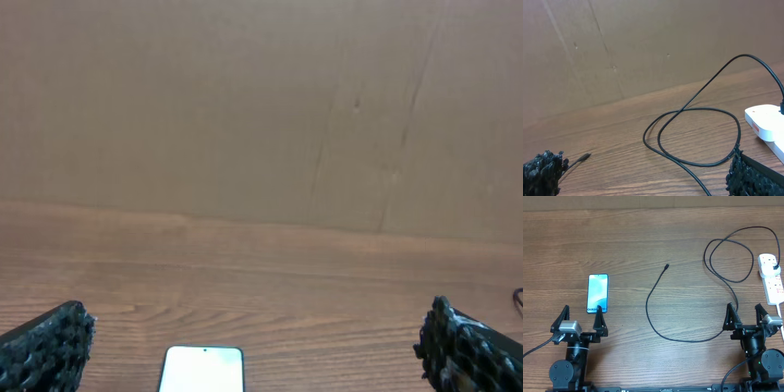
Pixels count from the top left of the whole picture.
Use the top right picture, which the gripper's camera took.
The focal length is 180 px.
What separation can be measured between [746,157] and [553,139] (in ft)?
1.88

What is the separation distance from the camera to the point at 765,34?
0.56 m

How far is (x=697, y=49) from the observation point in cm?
58.0

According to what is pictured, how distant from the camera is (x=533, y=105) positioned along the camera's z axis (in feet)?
2.25

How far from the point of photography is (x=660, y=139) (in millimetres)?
399

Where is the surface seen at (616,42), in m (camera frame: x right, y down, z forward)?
(-0.123, -0.184, 0.577)

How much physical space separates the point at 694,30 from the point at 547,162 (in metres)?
0.56

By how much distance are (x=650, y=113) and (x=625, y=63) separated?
8.08 inches

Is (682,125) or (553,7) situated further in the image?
(553,7)

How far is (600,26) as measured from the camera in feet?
1.83

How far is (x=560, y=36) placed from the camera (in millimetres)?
573

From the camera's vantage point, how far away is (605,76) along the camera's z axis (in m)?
0.63

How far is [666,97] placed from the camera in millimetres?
579

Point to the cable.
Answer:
(694,164)

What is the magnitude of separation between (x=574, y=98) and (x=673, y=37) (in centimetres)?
43.0

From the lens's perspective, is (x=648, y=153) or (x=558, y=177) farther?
(x=648, y=153)

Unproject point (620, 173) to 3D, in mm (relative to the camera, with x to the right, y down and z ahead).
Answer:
(-64, 147, 338)

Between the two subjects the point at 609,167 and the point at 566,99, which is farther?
the point at 566,99
